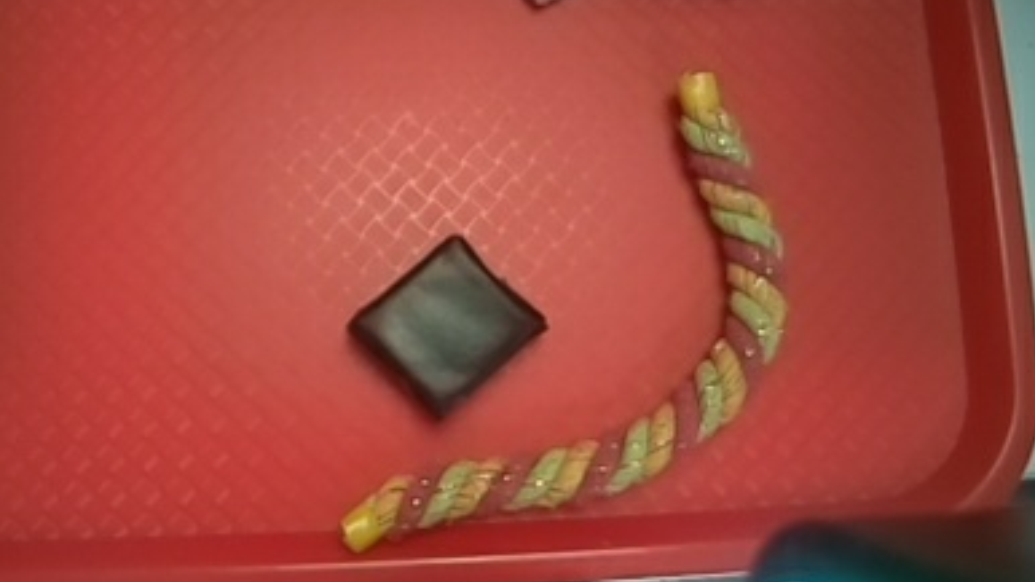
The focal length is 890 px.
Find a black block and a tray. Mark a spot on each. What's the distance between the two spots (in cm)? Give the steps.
Black block: at (449, 325), depth ~ 26.5 cm
Tray: at (146, 92), depth ~ 28.9 cm
Gap across the image ~ 12.6 cm
Depth gap = 28.9 - 26.5 = 2.4 cm
Distance = sqrt(gap across the image**2 + depth gap**2) = sqrt(12.6**2 + 2.4**2) = 12.8 cm
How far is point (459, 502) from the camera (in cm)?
26.8
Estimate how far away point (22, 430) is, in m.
0.280
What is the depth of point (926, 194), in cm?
29.4
